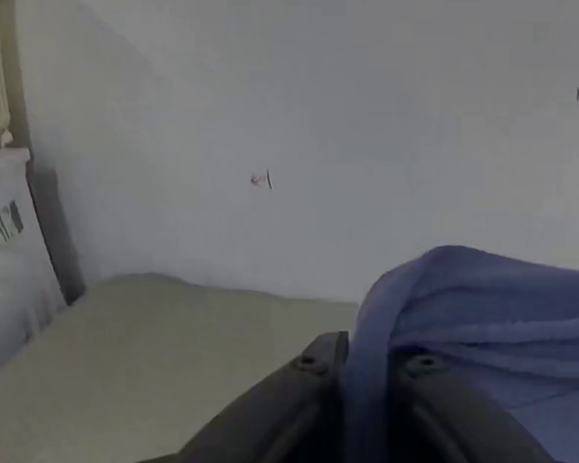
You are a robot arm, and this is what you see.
From the viewpoint, the spot at pixel (74, 84) is farther than the spot at pixel (313, 396) by approximately 0.832 m.
The picture puts the spot at pixel (274, 391) at a depth of 0.090 m.
Out of the spot at pixel (149, 206) and the spot at pixel (200, 20), the one further from the camera is the spot at pixel (149, 206).
The spot at pixel (179, 374) appears at a camera distance of 0.738 m.
